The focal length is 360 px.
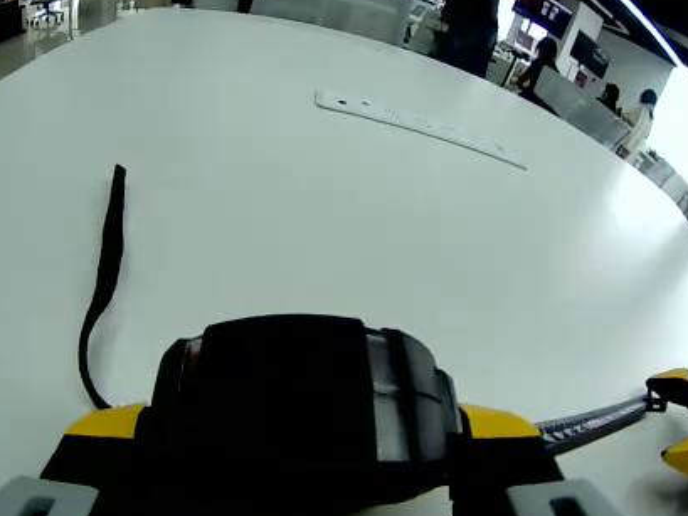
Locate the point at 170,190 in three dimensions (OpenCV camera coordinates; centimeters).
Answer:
(-11.1, -4.3, 20.6)

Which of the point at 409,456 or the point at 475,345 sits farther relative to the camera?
the point at 475,345

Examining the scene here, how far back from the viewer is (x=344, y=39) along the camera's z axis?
2.367 ft

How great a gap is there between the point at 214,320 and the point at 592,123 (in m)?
1.97

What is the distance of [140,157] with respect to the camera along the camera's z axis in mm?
221

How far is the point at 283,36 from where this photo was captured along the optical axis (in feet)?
1.98

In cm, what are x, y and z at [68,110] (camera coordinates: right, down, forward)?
(-26.0, -14.1, 24.0)

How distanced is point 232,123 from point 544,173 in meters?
0.43

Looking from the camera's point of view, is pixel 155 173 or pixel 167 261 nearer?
pixel 167 261

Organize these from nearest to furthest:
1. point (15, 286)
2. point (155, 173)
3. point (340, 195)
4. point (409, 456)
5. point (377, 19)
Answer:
point (409, 456), point (15, 286), point (155, 173), point (340, 195), point (377, 19)

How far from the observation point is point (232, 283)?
0.17 m

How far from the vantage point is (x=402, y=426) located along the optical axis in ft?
0.21

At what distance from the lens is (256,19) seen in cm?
70.0

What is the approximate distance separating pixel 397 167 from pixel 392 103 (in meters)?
0.18

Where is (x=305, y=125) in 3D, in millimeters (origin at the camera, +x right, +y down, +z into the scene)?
(-36, -127, 320)

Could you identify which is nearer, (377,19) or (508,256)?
(508,256)

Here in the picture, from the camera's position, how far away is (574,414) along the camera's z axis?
0.17 m

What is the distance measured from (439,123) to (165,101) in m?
0.34

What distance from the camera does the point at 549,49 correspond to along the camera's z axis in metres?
2.29

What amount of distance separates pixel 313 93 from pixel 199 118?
16.2 centimetres

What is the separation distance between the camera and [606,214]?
45.8 centimetres

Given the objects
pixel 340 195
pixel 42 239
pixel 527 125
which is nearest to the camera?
pixel 42 239

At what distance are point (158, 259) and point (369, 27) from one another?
946 mm
